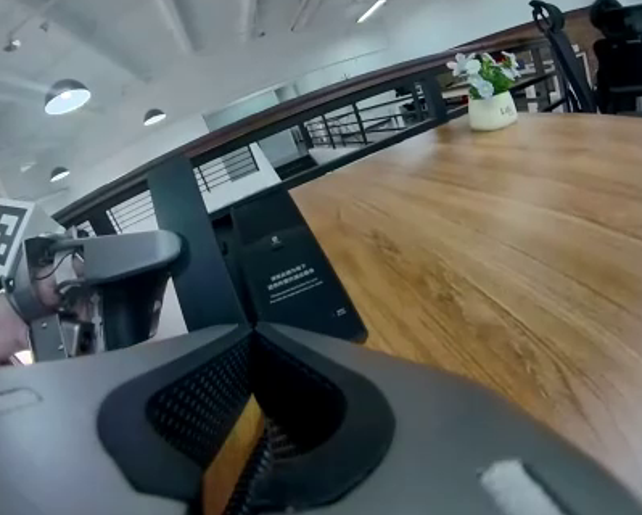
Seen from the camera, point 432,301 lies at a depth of 8.5 inches.
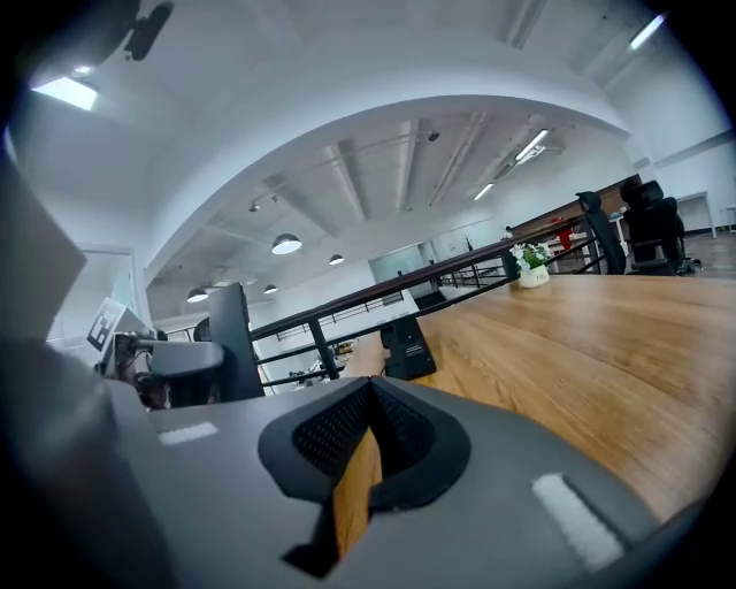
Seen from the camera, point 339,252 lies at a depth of 229.4 inches.
